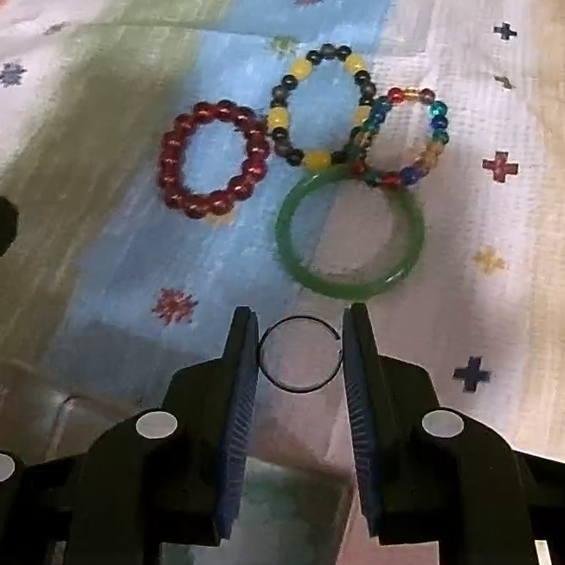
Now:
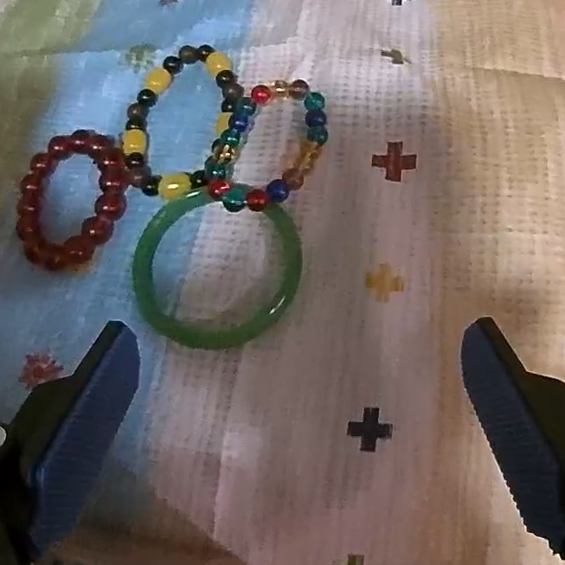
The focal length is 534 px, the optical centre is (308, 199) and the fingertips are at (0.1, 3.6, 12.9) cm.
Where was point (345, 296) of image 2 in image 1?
[458, 268]
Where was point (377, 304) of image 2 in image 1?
[483, 277]
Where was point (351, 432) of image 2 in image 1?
[456, 376]
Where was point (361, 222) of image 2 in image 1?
[472, 211]
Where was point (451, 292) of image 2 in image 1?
[540, 275]
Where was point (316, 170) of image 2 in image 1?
[438, 165]
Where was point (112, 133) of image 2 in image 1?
[256, 108]
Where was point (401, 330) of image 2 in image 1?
[500, 300]
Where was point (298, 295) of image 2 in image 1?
[418, 262]
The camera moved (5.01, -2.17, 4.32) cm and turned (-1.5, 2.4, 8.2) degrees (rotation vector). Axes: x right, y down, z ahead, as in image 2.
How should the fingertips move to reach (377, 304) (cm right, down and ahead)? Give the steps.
Same point in image 1: (483, 277)
Lens distortion: too large to triangulate
Depth ~ 20.4 cm
Right of the camera = (x - centre x) * depth / focal length = (377 - 308) * 20.4 / 534 = 2.6 cm
Down from the camera = (y - centre y) * depth / focal length = (304 - 199) * 20.4 / 534 = 4.0 cm
From the fingertips = (right, down, depth) - fingertips = (2.6, 4.0, 20.4) - (0.1, 3.6, 12.9) = (2.5, 0.4, 7.5) cm
Between the fingers? no
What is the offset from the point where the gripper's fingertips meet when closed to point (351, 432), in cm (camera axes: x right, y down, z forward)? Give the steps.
Same point in image 1: (456, 376)
Lens distortion: too large to triangulate
Depth ~ 18.0 cm
Right of the camera ~ 1.6 cm
Down from the camera ~ 8.4 cm
From the fingertips = (right, down, depth) - fingertips = (1.6, 8.4, 18.0) - (0.1, 3.6, 12.9) = (1.5, 4.8, 5.1) cm
Between the fingers? no
